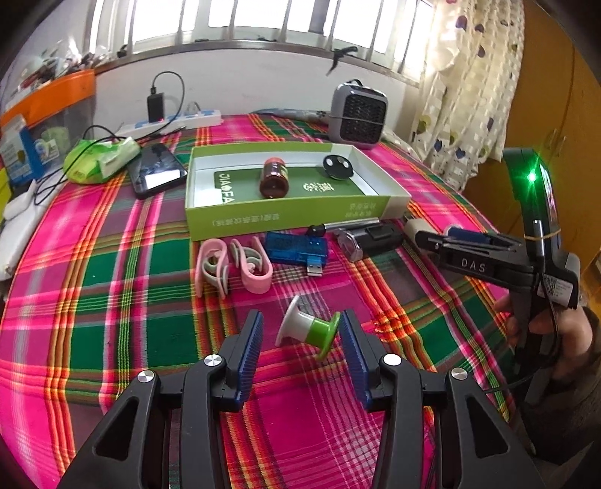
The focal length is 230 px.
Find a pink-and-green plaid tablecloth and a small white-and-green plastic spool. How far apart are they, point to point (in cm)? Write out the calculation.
Pink-and-green plaid tablecloth: at (113, 286), depth ≈ 14.5 cm
Small white-and-green plastic spool: at (307, 329), depth ≈ 12.8 cm
Gap in the image plane ≈ 16.0 cm
Depth gap = 14.5 - 12.8 = 1.7 cm
Distance = sqrt(gap in the image plane^2 + depth gap^2) = sqrt(16.0^2 + 1.7^2) = 16.1 cm
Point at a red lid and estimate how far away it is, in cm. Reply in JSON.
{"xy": [273, 161], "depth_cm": 24.9}
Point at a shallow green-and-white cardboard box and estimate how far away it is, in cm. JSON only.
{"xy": [286, 218], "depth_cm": 20.8}
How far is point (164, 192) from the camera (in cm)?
23.8
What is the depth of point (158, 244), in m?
0.183
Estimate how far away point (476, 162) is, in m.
0.726
